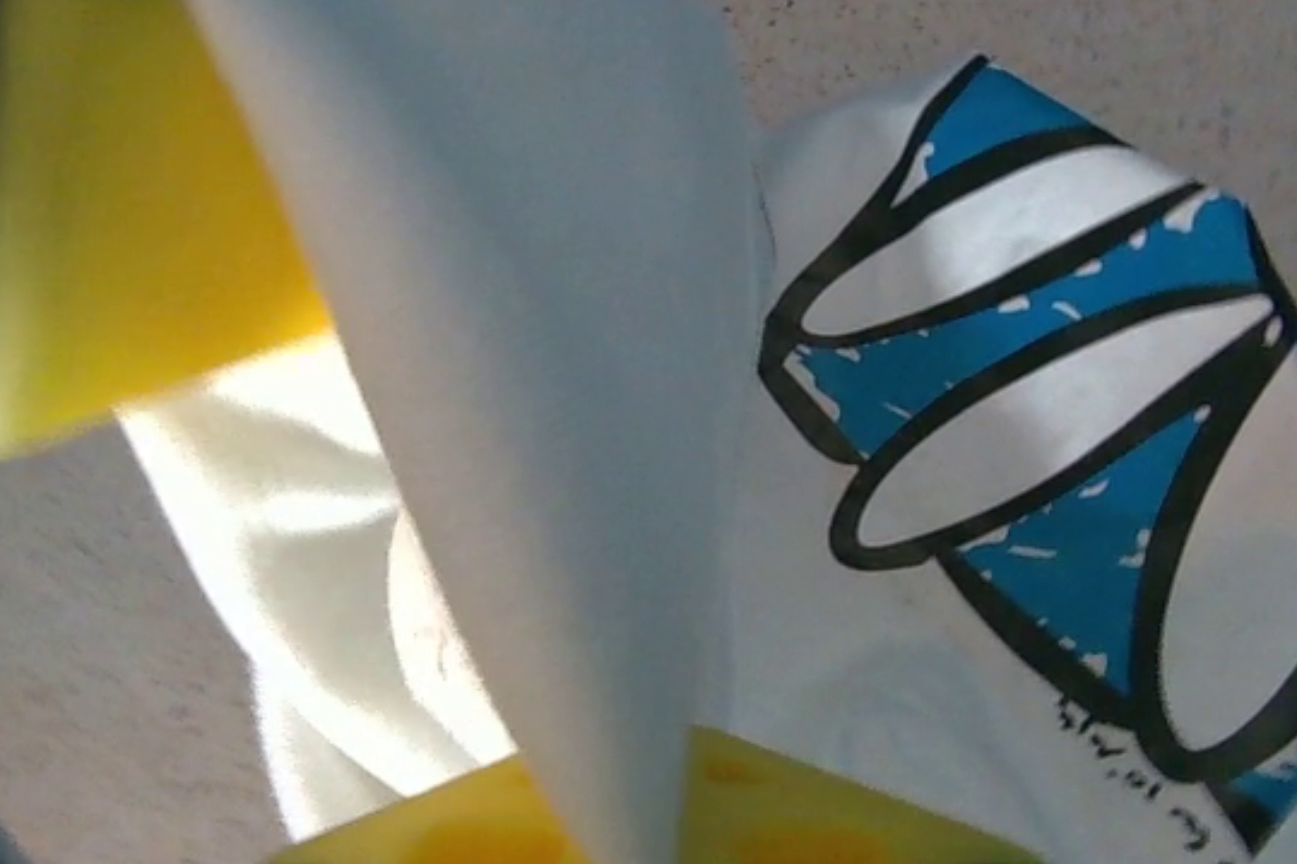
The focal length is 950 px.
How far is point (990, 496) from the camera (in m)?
0.211
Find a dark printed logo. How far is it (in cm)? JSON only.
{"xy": [1023, 265], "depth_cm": 20.5}
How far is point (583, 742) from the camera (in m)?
0.072
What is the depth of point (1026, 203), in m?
0.204
